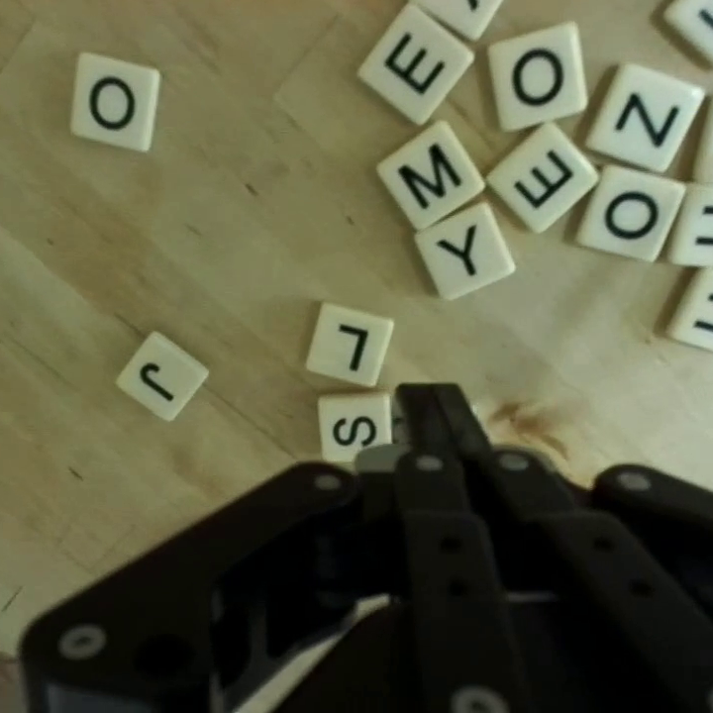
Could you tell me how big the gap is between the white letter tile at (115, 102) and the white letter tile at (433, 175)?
0.053 m.
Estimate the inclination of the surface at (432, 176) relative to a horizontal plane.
1°.
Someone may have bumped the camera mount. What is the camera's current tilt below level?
69°.
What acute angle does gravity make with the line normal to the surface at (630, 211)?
2°.
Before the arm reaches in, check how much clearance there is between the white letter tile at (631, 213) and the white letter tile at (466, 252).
0.016 m.
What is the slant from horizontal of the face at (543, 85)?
0°.
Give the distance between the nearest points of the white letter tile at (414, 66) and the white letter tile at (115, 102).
0.046 m.
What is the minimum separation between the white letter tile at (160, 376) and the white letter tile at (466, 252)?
0.063 m.
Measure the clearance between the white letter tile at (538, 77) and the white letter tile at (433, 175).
0.009 m.
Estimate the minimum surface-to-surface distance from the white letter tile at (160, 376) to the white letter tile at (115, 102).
0.047 m.
